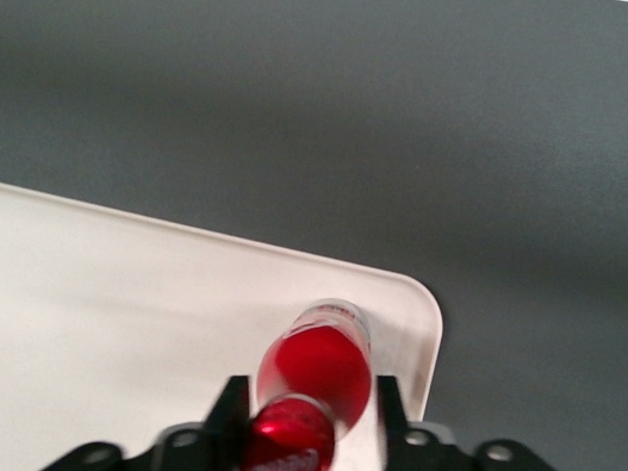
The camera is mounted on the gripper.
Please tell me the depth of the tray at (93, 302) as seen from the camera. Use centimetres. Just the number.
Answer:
32.8
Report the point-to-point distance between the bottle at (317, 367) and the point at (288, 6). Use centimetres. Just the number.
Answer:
25.9
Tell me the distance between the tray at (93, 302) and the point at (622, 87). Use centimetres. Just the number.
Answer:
39.3
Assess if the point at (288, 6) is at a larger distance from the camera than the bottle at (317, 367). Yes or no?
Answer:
yes
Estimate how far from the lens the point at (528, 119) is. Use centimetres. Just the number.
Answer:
30.5
